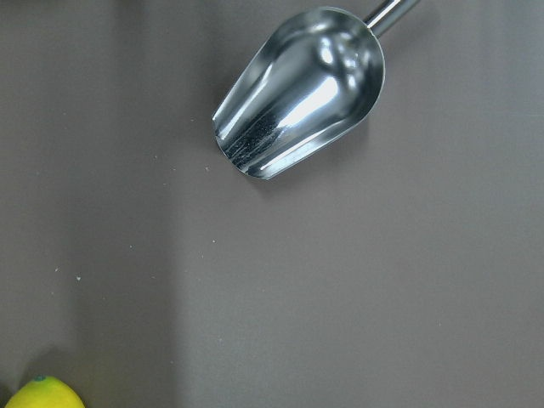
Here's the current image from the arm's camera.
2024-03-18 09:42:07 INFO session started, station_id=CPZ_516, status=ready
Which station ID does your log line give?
CPZ_516

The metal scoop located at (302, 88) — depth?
31.7 centimeters

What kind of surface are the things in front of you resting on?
They are on a plain, flat grey surface with a few small specks.

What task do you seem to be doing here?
Unclear, perhaps picking up a scoop

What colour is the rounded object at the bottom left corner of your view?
It is yellow with a small green patch.

